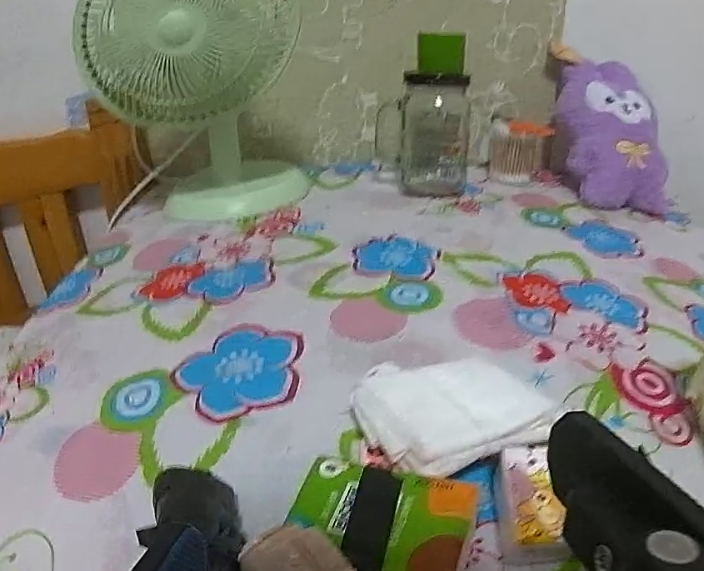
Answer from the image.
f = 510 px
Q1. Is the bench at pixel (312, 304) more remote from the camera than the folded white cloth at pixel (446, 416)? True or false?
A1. True.

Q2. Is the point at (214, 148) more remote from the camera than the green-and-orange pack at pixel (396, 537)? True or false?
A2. True.

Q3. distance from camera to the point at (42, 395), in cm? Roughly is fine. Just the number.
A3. 30

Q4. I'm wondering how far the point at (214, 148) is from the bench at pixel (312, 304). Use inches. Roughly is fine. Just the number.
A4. 11

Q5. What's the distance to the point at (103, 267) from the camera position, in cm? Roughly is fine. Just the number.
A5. 46

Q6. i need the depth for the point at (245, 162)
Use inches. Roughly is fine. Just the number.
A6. 25

